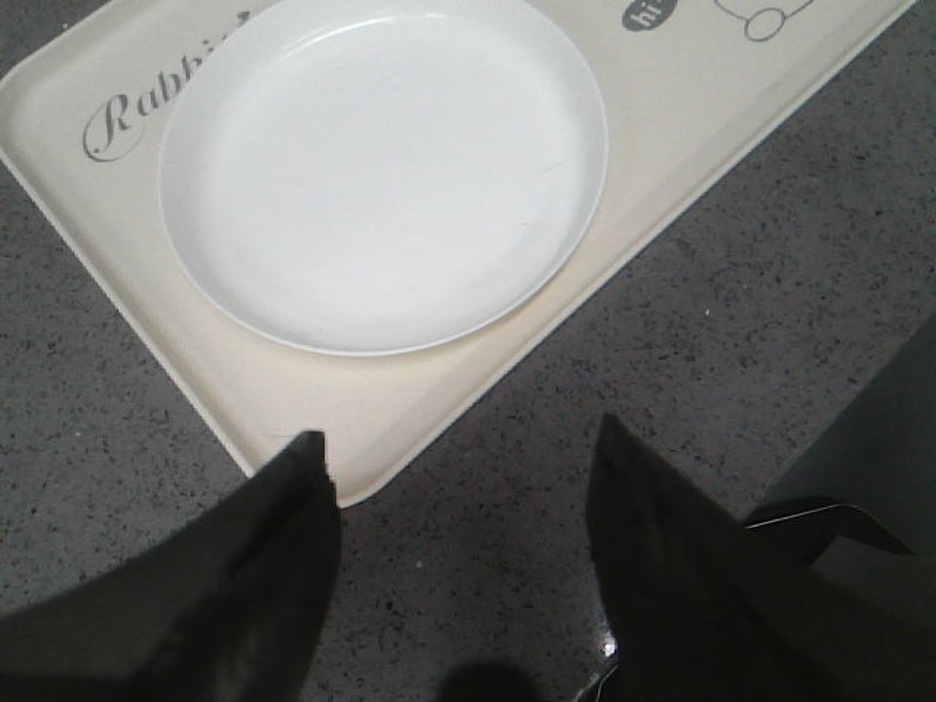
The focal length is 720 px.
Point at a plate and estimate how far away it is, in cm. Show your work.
Position in the image: (382, 167)
Edges: (158, 177), (604, 177)
Apparent span = 604 - 158 = 446 px
Real span ≈ 18.3 cm
Depth = focal length * real span / apparent span = 720 * 18.3 / 446 = 29.5 cm
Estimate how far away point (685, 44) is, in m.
0.326
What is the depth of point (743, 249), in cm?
28.8
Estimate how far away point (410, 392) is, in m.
0.275
